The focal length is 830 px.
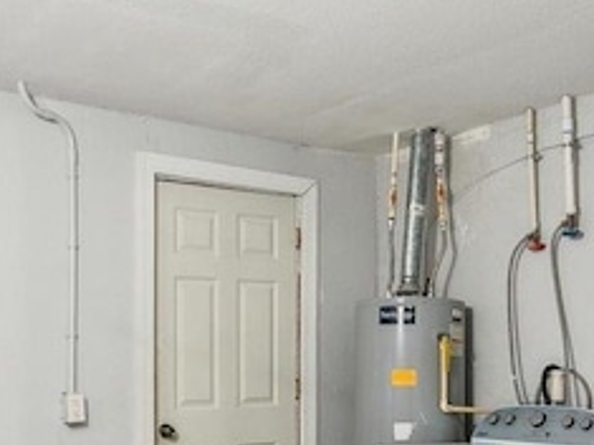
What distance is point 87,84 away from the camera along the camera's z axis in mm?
3414

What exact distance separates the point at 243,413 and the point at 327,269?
2.81 ft

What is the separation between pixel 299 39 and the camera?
114 inches

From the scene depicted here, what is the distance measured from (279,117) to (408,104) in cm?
59

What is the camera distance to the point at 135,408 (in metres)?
3.59

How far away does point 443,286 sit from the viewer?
409 cm

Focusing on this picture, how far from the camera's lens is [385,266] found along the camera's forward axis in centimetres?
439

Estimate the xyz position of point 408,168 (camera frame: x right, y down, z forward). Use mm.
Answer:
(542, -248, 4068)

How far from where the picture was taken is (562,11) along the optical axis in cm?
263

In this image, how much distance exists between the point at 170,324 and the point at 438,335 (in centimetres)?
122

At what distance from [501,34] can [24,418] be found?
2333 mm

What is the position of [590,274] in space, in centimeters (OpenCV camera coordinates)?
(121, 22, 337)

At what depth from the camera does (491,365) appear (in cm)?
376

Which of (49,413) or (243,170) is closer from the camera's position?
(49,413)

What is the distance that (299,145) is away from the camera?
4275 mm

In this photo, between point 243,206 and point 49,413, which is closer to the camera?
point 49,413

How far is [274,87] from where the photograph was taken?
3.39 m

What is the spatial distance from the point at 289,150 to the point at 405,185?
608 mm

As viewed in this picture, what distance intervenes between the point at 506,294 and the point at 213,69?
1.62 metres

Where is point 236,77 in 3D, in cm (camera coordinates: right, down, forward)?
(-23, -54, 328)
